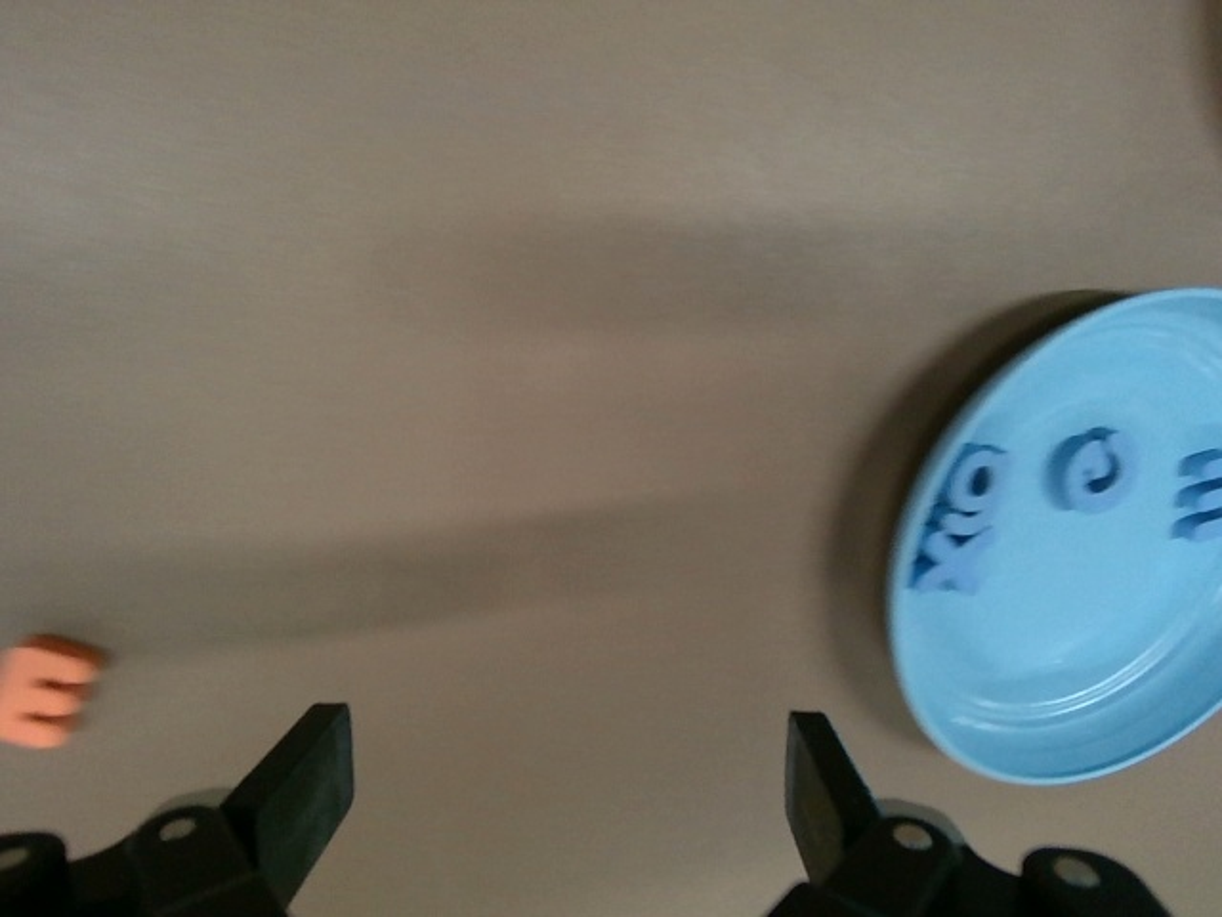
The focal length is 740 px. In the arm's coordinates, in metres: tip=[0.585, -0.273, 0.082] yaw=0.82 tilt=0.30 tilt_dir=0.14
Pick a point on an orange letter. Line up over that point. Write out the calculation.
Orange letter: at (44, 688)
Spot straight below the gripper: (524, 584)
Offset right in the image ≈ -0.141 m
Offset up in the image ≈ -0.013 m
Image right, in the arm's axes = (cos(yaw), sin(yaw)) = (cos(0.82), sin(0.82)) = (0.682, 0.731)
Image up, in the arm's axes = (-sin(yaw), cos(yaw)) = (-0.731, 0.682)
Move = offset right × image right + offset up × image up = -0.141 × (0.682, 0.731) + (-0.013) × (-0.731, 0.682) = (-0.087, -0.112) m
Target = tip + move = (0.585, -0.273) + (-0.087, -0.112) = (0.498, -0.385) m
Distance to move = √((-0.087)² + (-0.112)²) = 0.142 m
Lined up to begin with (within 0.02 m)? 0.142 ≥ 0.02, so no
